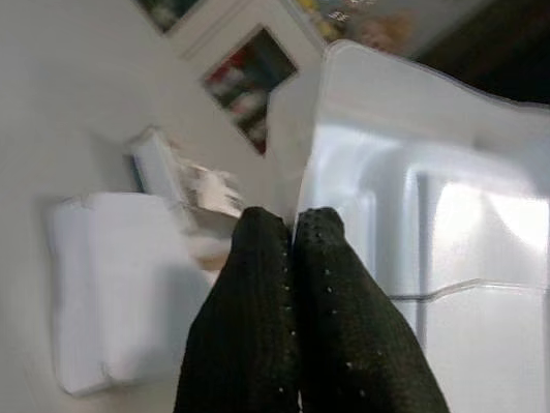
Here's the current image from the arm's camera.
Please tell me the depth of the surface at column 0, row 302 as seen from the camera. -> 16.7 cm
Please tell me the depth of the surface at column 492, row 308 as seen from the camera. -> 12.2 cm
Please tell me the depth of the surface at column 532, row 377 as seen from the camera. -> 12.4 cm
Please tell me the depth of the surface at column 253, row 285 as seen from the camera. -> 6.6 cm
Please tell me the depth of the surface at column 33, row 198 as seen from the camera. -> 21.1 cm
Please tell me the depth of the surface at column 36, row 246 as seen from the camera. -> 19.5 cm
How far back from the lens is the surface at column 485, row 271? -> 12.4 cm
